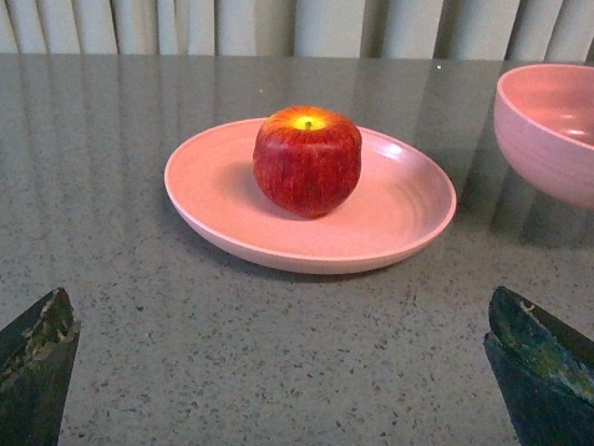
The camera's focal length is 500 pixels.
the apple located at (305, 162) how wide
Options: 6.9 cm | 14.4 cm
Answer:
6.9 cm
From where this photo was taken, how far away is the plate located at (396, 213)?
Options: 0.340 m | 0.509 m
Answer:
0.340 m
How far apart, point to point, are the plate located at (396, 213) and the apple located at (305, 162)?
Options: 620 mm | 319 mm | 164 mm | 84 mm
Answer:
84 mm
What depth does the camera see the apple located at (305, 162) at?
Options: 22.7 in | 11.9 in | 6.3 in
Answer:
11.9 in
